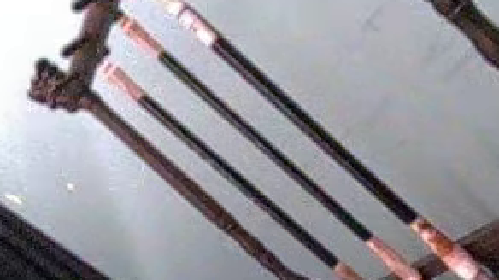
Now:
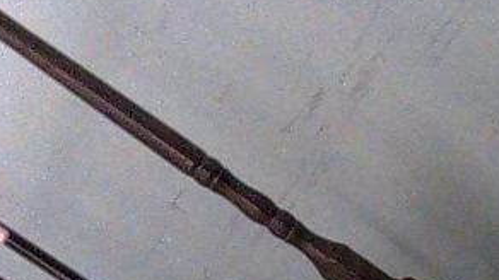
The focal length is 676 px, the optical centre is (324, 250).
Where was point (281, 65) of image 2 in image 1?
out of view
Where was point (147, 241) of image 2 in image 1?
[333, 57]
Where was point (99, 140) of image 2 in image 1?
out of view
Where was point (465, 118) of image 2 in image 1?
out of view
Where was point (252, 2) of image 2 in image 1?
out of view
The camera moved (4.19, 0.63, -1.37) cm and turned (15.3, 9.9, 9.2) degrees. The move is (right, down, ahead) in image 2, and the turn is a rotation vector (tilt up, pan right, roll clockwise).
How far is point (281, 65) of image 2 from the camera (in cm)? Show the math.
Match in image 1: out of view, so can't triangulate
Estimated depth ≈ 37.7 cm
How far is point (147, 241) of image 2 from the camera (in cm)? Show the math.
Match in image 1: (333, 57)
Lens distortion: small
With the camera's turn undone = (333, 57) rotated by (-15.3, -9.9, -9.2) degrees = (201, 251)
Disparity in x = 201 − 147 = 54 px
Pixels from centre = 201 − 324 = -123 px
Depth = (focal length × move right − pixels from centre × move ahead) ÷ disparity = (676 × 4.19 − (-123) × (-1.37)) ÷ 54 = (2832.44 − 168.51) ÷ 54 = 2663.93 ÷ 54 = 49.3 cm
